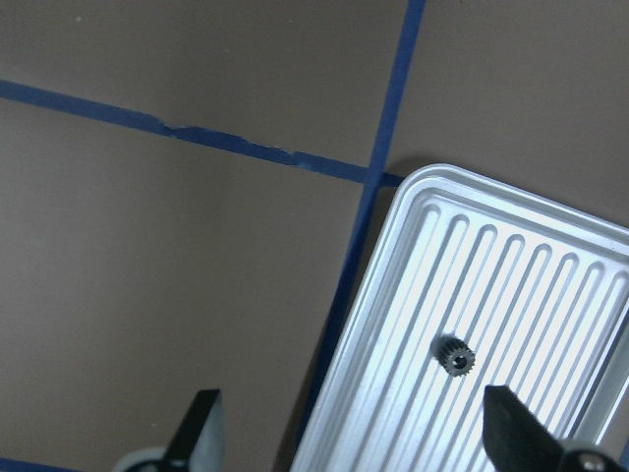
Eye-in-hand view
The approach depth from the fingertips to the gear at pixel x=455, y=356 is about 13 cm.
Centering the tool tip on the gear at pixel x=455, y=356 calls for a sideways translation of 8 cm to the right.
